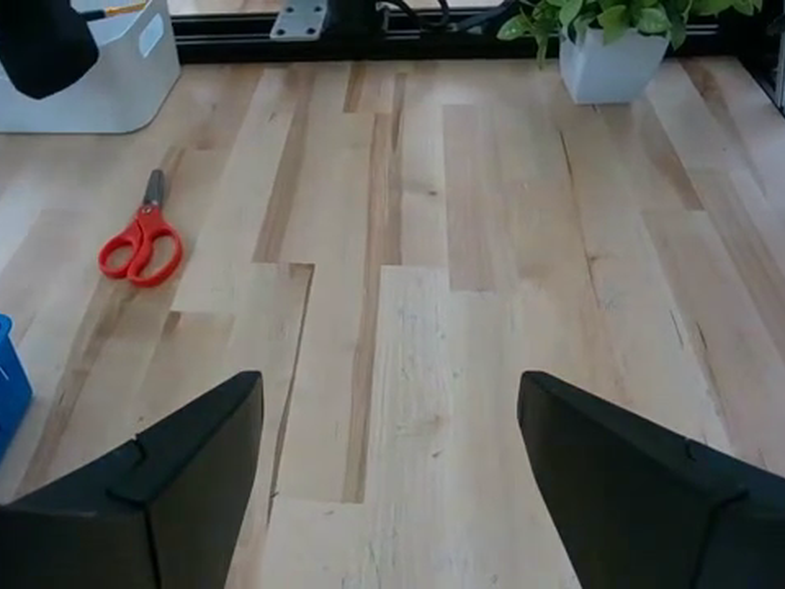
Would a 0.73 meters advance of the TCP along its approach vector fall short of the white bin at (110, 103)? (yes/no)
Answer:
no
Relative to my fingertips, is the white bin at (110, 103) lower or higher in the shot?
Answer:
higher
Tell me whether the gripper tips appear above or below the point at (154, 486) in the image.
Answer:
above
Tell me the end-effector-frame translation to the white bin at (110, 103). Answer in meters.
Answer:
0.211 left / 0.059 up / 0.377 forward
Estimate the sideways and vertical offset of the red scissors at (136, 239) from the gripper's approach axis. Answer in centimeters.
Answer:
15.8 left / 3.1 down
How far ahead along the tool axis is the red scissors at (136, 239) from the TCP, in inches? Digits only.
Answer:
10.5
